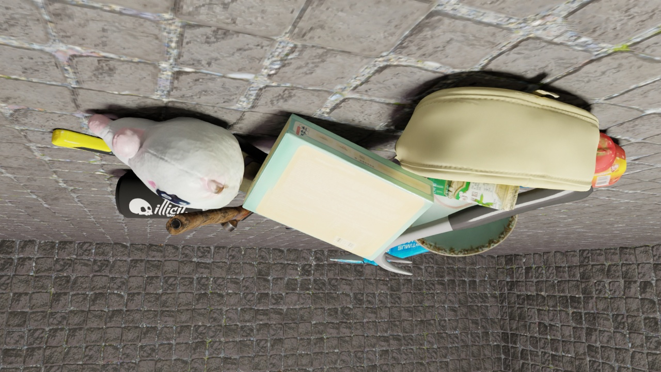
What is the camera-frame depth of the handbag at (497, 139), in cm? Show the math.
Edges: (404, 129), (597, 146)
Actual size across the line of sight ≈ 21.0 cm
Size in the image = √((597 − 404)² + (146 − 129)²) = 194 px
Focal length ≈ 470 px
Depth = focal length × actual size / size in the image = 470 × 21.0 / 194 = 50.9 cm
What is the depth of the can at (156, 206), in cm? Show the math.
Edges: (127, 171), (197, 211)
Actual size across the line of sight ≈ 14.1 cm
Size in the image = √((197 − 127)² + (211 − 171)²) = 81 px
Depth = focal length × actual size / size in the image = 470 × 14.1 / 81 = 81.8 cm
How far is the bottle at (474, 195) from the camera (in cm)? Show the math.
Edges: (433, 190), (517, 198)
Actual size across the line of sight ≈ 10.5 cm
Size in the image = √((517 − 433)² + (198 − 190)²) = 84 px
Depth = focal length × actual size / size in the image = 470 × 10.5 / 84 = 58.8 cm
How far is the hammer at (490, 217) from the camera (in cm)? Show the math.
Edges: (400, 273), (593, 189)
Actual size across the line of sight ≈ 28.8 cm
Size in the image = √((593 − 400)² + (273 − 189)²) = 210 px
Depth = focal length × actual size / size in the image = 470 × 28.8 / 210 = 64.5 cm
